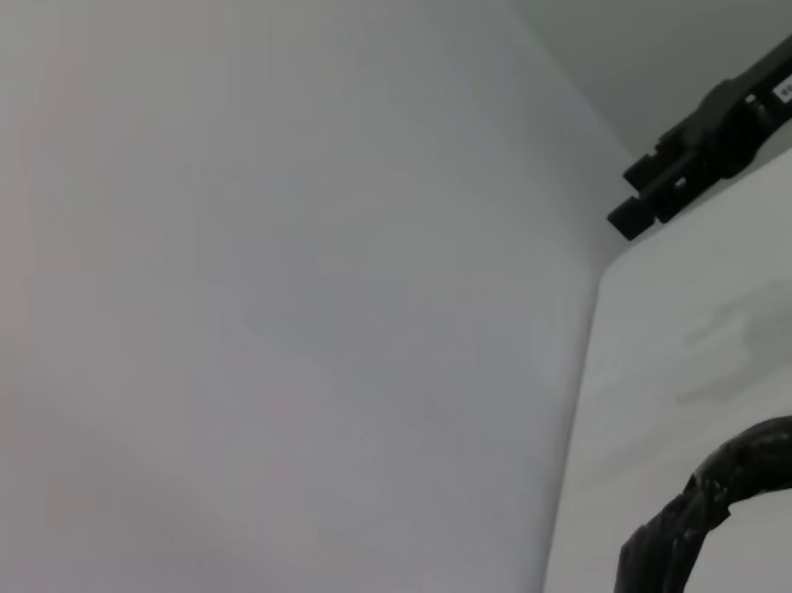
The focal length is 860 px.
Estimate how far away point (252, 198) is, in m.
0.488
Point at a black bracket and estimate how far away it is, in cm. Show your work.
Position in the image: (728, 125)
Endpoints: (714, 87), (762, 142)
Apparent size = sqrt((762 - 714)^2 + (142 - 87)^2) = 73 px
True size ≈ 4.2 cm
Distance = focal length * true size / apparent size = 860 * 4.2 / 73 = 49.5 cm
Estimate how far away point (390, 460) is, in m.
0.473
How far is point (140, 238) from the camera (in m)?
0.415
